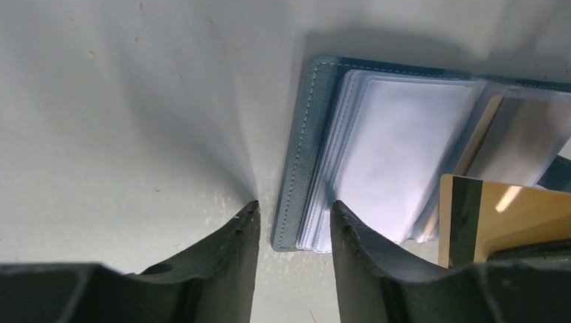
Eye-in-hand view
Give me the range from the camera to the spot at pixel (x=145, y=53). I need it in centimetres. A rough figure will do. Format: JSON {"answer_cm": 10}
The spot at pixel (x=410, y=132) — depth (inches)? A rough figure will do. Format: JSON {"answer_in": 5}
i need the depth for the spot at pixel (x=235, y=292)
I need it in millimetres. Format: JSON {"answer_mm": 90}
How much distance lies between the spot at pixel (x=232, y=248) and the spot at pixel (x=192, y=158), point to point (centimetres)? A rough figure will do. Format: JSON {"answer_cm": 5}
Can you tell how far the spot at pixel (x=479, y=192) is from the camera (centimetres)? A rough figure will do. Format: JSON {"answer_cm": 15}
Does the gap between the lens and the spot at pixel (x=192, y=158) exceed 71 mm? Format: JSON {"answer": true}
